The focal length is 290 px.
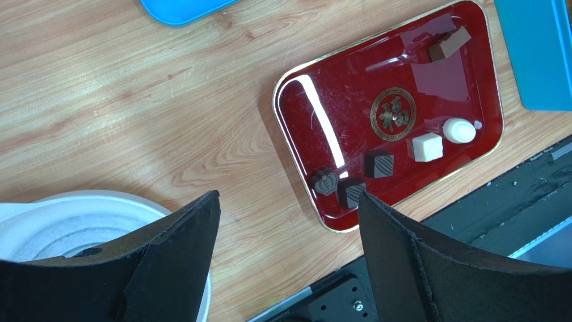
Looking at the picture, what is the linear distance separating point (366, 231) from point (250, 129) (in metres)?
0.17

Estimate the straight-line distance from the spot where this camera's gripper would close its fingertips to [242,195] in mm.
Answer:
137

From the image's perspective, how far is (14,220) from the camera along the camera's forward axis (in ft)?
0.70

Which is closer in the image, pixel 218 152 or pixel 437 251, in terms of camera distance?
pixel 437 251

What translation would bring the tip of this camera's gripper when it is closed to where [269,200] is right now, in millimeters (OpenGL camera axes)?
(-19, -17, -137)

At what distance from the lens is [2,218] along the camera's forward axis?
207mm

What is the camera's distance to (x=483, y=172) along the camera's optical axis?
0.36m

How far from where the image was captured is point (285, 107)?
0.884 ft

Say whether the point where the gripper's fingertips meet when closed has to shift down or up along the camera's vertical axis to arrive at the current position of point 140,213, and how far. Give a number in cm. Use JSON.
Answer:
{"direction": "down", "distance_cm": 2.3}

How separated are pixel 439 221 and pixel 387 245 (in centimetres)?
29.0

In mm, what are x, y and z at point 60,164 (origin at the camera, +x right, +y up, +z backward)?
(-185, -1, -231)

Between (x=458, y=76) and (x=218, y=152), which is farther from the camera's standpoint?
(x=458, y=76)

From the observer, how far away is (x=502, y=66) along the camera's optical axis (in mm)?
332

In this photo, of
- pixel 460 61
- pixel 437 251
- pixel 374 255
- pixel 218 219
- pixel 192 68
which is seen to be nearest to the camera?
pixel 437 251

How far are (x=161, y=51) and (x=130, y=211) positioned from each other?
0.13 meters

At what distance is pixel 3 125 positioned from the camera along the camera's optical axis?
216 millimetres

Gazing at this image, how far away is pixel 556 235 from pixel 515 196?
0.361ft

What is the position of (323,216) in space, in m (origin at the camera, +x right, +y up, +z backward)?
(0.033, -0.052, -0.290)

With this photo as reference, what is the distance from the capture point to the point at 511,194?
14.72 inches

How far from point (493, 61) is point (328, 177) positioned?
216 millimetres

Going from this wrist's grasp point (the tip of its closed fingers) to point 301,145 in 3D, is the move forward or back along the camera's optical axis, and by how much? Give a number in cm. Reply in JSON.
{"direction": "forward", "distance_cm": 13.2}

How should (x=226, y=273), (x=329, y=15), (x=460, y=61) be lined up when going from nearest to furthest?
(x=329, y=15), (x=226, y=273), (x=460, y=61)

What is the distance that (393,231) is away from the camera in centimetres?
9.7

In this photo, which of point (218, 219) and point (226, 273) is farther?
point (226, 273)

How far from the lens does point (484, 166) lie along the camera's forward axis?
355 millimetres

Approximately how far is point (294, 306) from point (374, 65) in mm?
267

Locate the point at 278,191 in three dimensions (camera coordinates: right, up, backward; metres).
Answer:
(-0.012, -0.027, -0.287)
